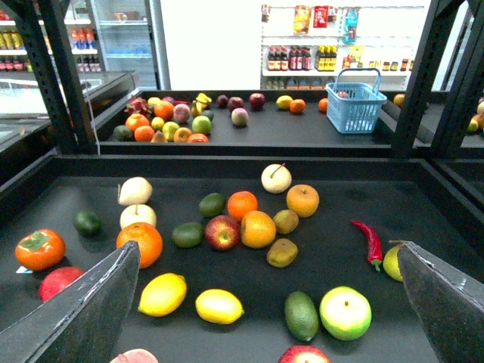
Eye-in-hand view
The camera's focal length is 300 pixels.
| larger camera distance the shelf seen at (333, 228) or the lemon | The shelf |
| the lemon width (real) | 58 mm |
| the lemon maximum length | 85 mm |
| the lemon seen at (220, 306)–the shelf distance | 372 mm |
